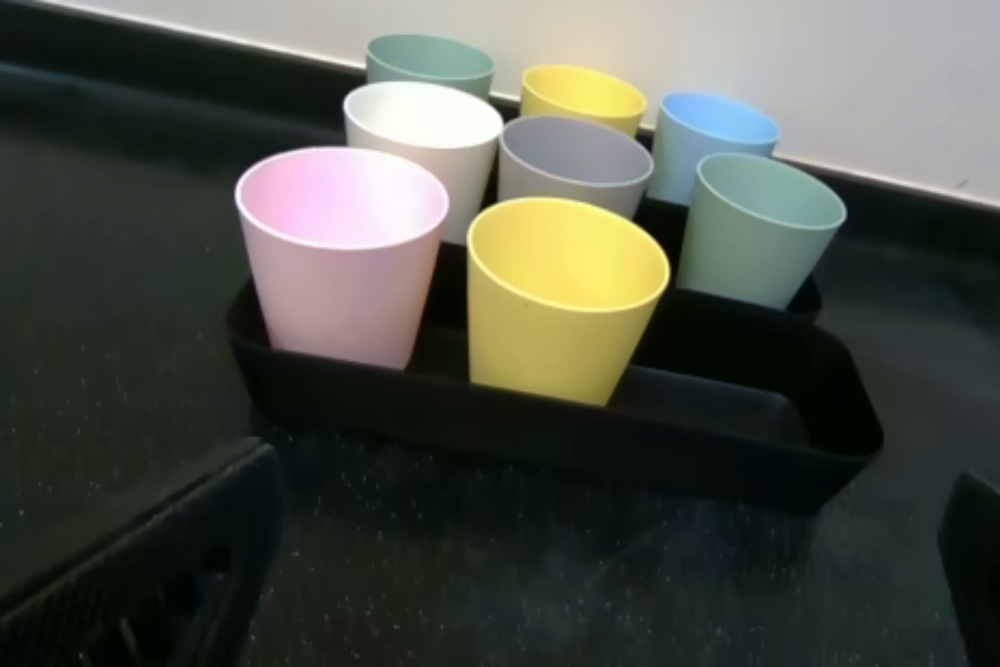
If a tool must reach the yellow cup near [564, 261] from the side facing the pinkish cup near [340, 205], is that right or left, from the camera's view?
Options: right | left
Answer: left
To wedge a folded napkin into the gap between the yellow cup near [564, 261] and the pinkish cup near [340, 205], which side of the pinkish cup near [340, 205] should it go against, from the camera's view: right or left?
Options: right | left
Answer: right
